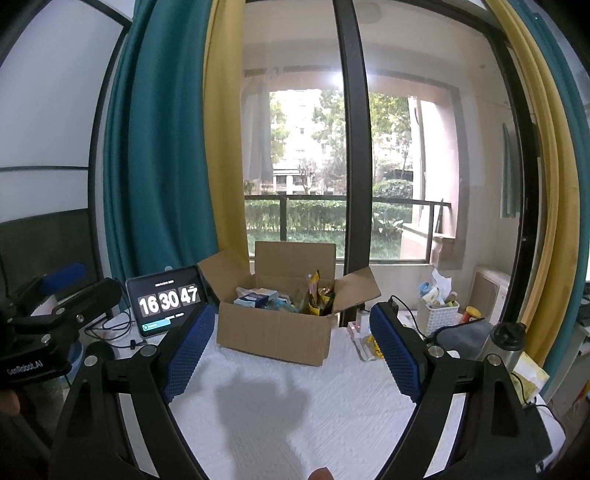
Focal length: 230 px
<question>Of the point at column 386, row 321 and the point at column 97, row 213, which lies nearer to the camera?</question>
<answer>the point at column 386, row 321</answer>
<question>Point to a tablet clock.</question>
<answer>column 168, row 299</answer>
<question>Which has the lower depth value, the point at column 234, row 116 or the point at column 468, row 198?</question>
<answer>the point at column 234, row 116</answer>
